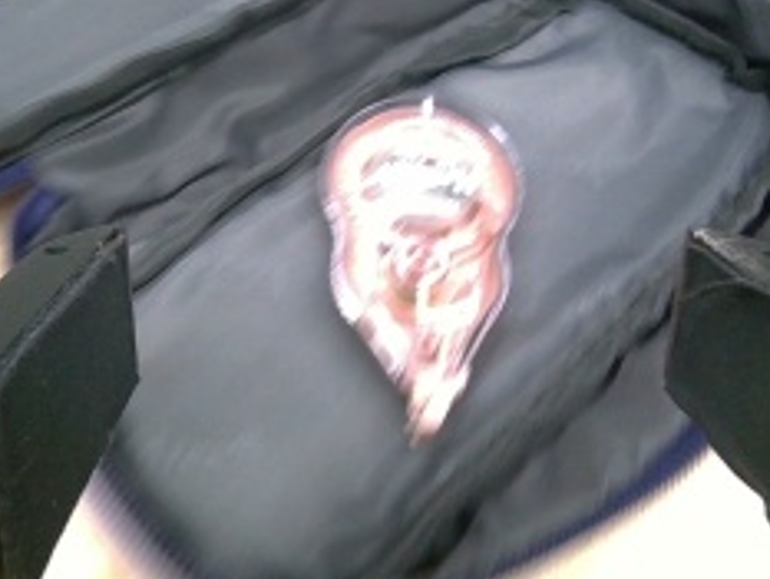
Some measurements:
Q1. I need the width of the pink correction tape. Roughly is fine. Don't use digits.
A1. four centimetres

